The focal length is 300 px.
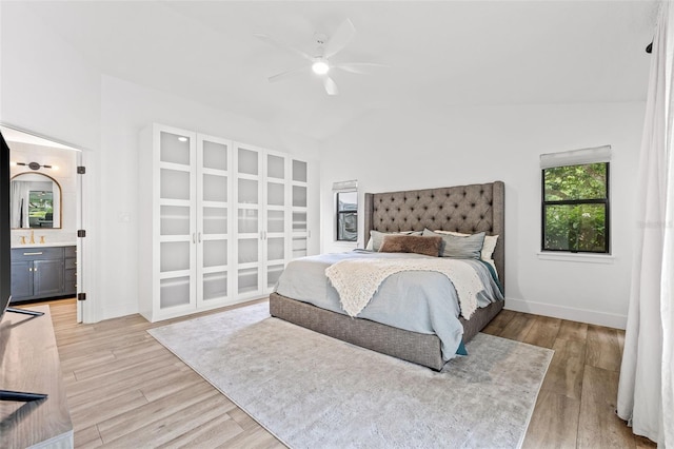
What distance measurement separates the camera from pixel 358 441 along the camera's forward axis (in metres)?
1.51

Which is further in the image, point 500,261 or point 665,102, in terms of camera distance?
point 500,261

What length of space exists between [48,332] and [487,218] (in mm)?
4171

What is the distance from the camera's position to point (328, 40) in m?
2.74

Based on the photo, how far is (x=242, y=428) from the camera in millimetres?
1619

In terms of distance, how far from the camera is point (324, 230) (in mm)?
5660

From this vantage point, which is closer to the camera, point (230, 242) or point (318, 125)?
point (230, 242)

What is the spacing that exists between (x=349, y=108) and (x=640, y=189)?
3.89m

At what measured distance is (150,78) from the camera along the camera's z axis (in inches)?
142

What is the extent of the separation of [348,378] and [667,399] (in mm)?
1620

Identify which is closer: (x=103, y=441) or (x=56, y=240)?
(x=103, y=441)

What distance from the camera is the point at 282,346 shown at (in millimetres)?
2633

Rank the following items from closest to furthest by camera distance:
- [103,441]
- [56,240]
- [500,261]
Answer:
1. [103,441]
2. [500,261]
3. [56,240]

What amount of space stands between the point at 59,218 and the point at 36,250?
68 cm

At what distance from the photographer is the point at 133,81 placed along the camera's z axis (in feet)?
11.9

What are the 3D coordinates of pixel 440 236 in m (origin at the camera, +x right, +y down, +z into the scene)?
(1.31, 0.15, 3.77)

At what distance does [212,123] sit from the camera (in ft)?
14.4

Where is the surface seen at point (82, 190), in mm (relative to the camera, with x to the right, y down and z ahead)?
(-2857, -385, 3352)

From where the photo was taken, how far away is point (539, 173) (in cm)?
357

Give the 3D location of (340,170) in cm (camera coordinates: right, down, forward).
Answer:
(7, -100, 550)

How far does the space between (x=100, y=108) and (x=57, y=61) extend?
1.86 ft

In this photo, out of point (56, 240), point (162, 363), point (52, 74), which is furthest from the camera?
point (56, 240)

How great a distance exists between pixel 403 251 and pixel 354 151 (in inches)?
90.4
